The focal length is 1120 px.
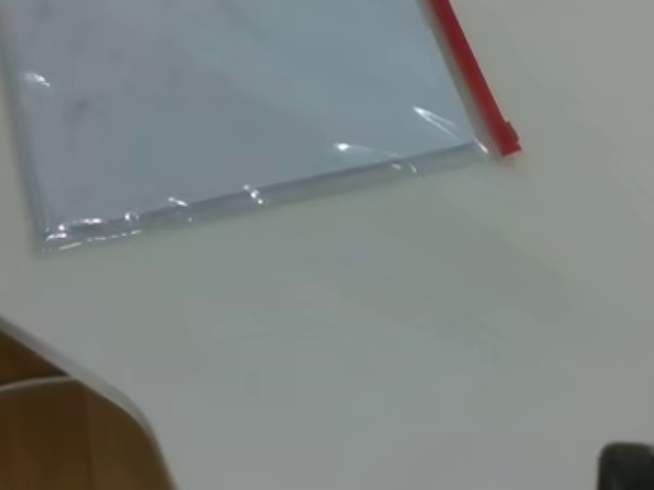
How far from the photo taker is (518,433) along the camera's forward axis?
0.492 meters

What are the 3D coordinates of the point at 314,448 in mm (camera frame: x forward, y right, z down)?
(480, -5, 87)

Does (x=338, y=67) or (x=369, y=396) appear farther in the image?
(x=338, y=67)

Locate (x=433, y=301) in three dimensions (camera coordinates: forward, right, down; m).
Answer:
(0.520, 0.050, 0.026)

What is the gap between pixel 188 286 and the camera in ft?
1.681

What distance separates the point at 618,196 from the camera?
0.557 metres

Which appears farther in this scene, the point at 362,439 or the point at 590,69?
the point at 590,69

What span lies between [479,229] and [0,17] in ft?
0.878

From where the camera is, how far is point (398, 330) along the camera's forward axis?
51.1cm

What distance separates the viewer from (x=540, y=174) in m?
0.559

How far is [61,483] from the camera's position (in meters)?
1.252

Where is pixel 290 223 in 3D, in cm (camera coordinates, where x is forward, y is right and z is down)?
(53.3, -1.8, -1.0)

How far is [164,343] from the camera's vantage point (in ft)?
1.633

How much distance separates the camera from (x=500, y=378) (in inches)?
19.83

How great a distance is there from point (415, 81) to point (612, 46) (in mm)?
112

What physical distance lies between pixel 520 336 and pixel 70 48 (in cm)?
26.6

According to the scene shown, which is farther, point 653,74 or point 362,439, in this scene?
point 653,74

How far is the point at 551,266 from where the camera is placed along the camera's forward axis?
534 mm

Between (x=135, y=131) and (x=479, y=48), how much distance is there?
0.614ft

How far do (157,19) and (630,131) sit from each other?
0.252 metres

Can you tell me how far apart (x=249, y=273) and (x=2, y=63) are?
0.170m
